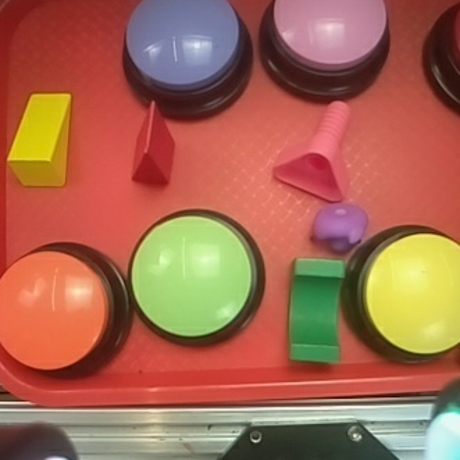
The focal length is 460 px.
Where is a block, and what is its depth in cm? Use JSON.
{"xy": [38, 156], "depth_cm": 28.5}
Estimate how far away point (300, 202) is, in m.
0.303
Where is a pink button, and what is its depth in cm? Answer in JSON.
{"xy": [331, 18], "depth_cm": 27.6}
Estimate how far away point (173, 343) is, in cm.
29.8
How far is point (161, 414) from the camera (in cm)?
29.2
